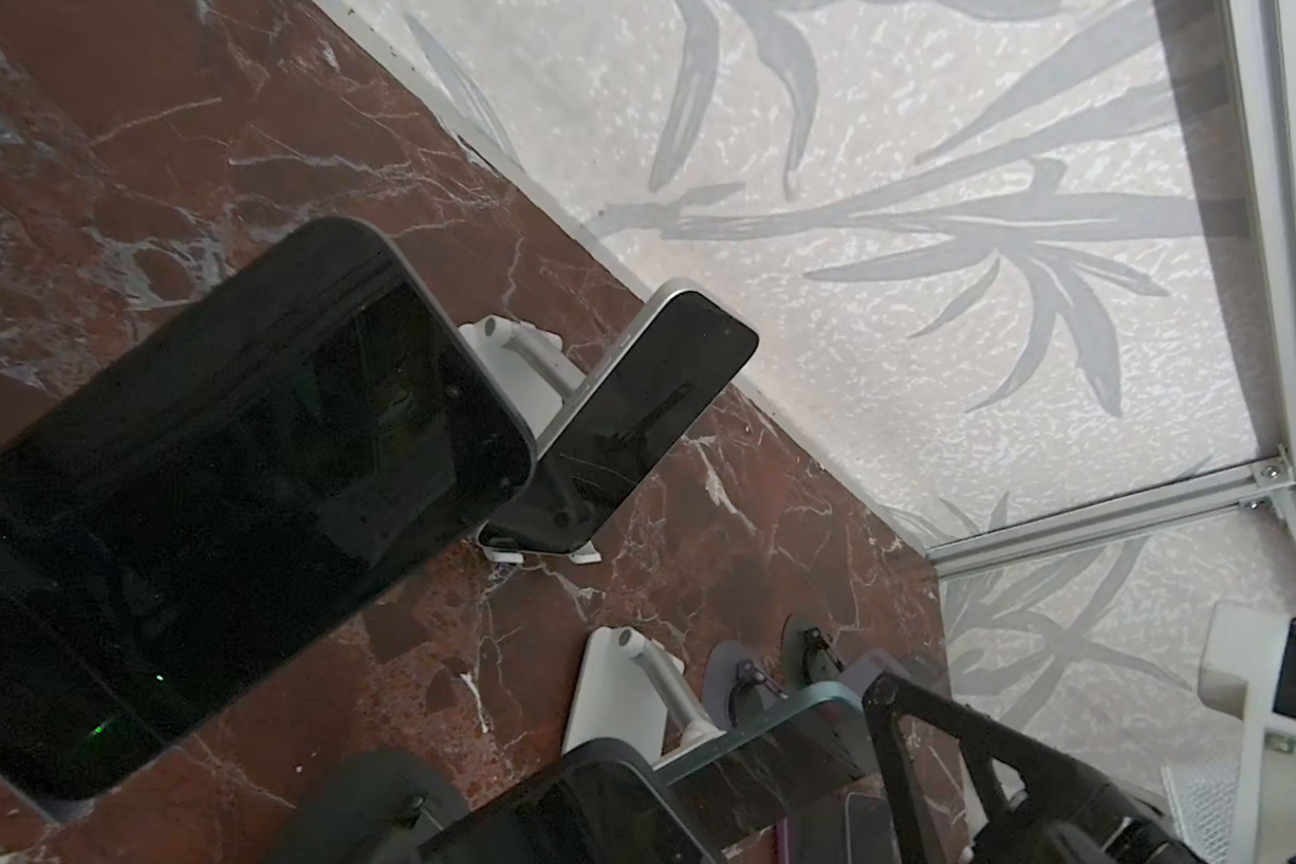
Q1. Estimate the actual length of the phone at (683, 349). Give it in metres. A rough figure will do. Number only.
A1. 0.14

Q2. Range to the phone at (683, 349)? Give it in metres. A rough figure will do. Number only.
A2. 0.30

